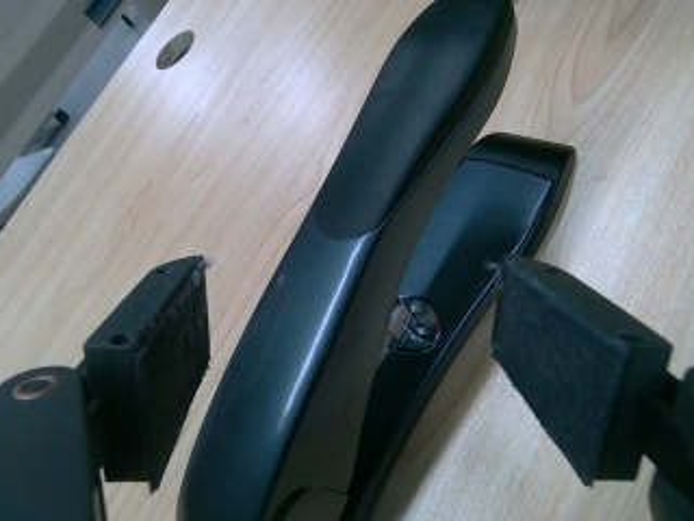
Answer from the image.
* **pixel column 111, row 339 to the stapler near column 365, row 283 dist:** 8.1 centimetres.
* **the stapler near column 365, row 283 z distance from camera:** 13.8 centimetres.
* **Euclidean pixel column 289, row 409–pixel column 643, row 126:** 19.6 centimetres.
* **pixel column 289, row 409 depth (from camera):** 13.5 centimetres.
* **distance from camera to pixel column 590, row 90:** 23.6 centimetres.
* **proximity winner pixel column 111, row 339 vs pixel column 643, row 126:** Pixel column 111, row 339.
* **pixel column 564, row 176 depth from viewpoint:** 21.3 centimetres.
